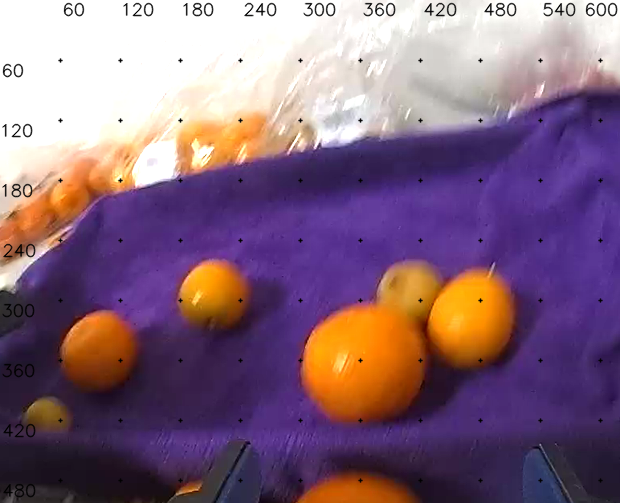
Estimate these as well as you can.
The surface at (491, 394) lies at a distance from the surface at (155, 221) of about 25 cm.
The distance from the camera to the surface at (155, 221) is 33 cm.
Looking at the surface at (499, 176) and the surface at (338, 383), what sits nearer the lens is the surface at (338, 383).
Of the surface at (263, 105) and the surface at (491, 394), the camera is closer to the surface at (491, 394).
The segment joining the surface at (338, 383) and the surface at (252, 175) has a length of 19 cm.
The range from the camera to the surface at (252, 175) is 31 cm.
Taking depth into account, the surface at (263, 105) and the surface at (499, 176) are 21 cm apart.
